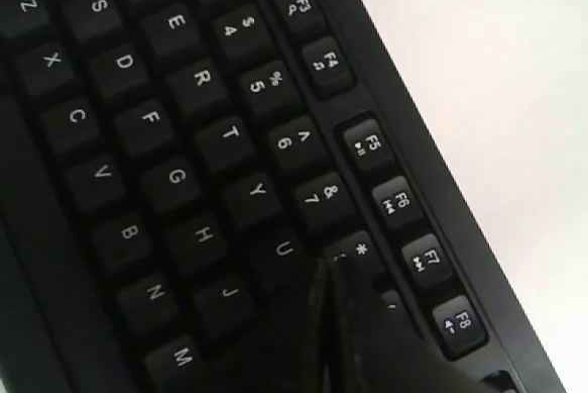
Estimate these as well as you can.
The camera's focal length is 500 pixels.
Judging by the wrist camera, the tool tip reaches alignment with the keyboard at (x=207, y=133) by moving up.
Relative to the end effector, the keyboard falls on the left.
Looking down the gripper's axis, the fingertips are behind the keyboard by 4 cm.
